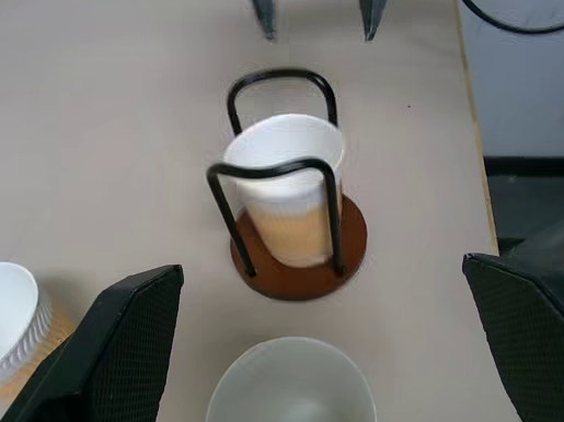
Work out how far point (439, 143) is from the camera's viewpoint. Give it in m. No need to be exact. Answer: The depth is 0.36 m.
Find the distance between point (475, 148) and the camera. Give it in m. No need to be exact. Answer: About 0.35 m from the camera.
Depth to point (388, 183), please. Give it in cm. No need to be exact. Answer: Looks like 34 cm.
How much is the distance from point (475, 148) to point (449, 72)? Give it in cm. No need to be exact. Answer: It's about 10 cm.
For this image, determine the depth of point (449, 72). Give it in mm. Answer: Depth: 407 mm.
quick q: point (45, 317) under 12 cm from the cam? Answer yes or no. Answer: no
